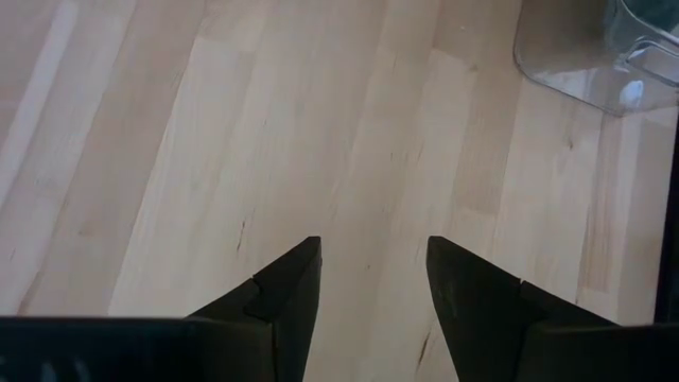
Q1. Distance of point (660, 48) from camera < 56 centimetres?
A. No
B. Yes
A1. B

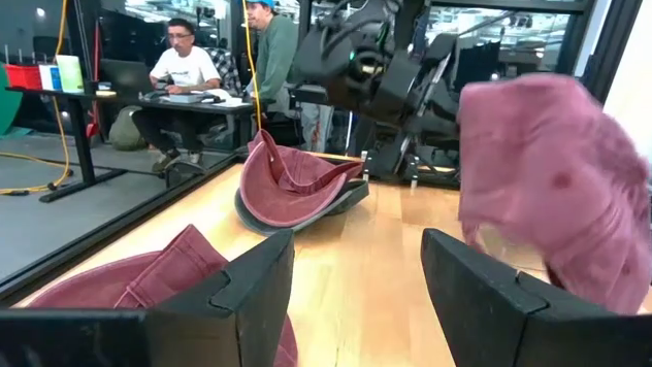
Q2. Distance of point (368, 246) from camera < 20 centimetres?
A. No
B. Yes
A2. A

